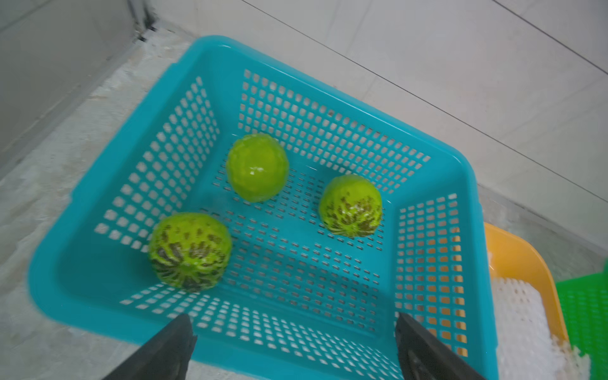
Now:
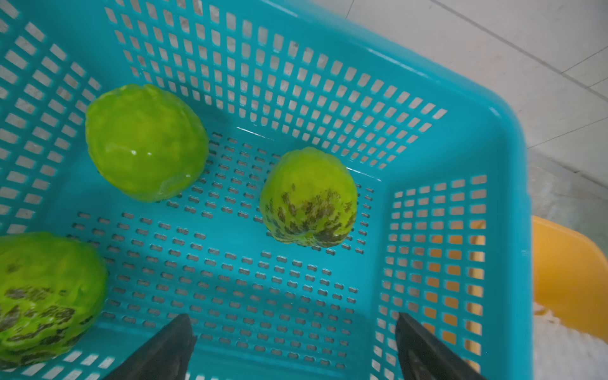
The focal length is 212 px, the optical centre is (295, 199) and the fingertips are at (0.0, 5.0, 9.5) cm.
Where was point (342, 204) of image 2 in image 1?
[375, 205]
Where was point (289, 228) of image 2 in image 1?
[344, 219]
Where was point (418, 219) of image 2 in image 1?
[418, 224]
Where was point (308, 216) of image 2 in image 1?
[357, 211]
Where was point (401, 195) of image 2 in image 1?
[405, 210]
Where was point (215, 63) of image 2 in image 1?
[295, 124]
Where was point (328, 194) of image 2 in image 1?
[368, 198]
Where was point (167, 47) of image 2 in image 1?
[270, 114]
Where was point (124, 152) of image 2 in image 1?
[257, 168]
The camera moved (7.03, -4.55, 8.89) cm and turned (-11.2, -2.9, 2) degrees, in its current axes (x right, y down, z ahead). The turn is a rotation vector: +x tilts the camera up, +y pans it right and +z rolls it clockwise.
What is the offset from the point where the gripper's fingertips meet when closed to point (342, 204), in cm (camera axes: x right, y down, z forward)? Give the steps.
Match in image 1: (375, 205)
Lens distortion: small
Corrected for the turn = (375, 205) rotated by (11.2, 2.9, -2) degrees = (388, 160)
Parallax in x = 388 - 342 = 46 px
Pixels from centre = 388 - 295 = 93 px
Depth = (focal length × move right - pixels from centre × move ahead) / parallax = (212 × 7.03 - 93 × 8.89) / 46 = (1490.36 - 826.77) / 46 = 663.59 / 46 = 14.4 cm
Right of the camera = (x - centre x) × depth / focal length = (342 - 295) × 14.4 / 212 = 3.2 cm
Down from the camera = (y - centre y) × depth / focal length = (204 - 199) × 14.4 / 212 = 0.3 cm
From the fingertips = (right, down, depth) - fingertips = (3.2, 0.3, 14.4) - (0.0, 5.0, 9.5) = (3.2, -4.7, 4.9) cm
Between the fingers? no
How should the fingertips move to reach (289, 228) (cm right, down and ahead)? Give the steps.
Match in image 1: (344, 219)
Lens distortion: small
Corrected for the turn = (344, 219) rotated by (11.2, 2.9, -2) degrees = (356, 175)
Parallax in x = 356 - 289 = 67 px
Pixels from centre = 356 - 295 = 61 px
Depth = (focal length × move right - pixels from centre × move ahead) / parallax = (212 × 7.03 - 61 × 8.89) / 67 = (1490.36 - 542.29) / 67 = 948.07 / 67 = 14.2 cm
Right of the camera = (x - centre x) × depth / focal length = (289 - 295) × 14.2 / 212 = -0.4 cm
Down from the camera = (y - centre y) × depth / focal length = (228 - 199) × 14.2 / 212 = 1.9 cm
From the fingertips = (right, down, depth) - fingertips = (-0.4, 1.9, 14.2) - (0.0, 5.0, 9.5) = (-0.4, -3.1, 4.7) cm
Between the fingers? no
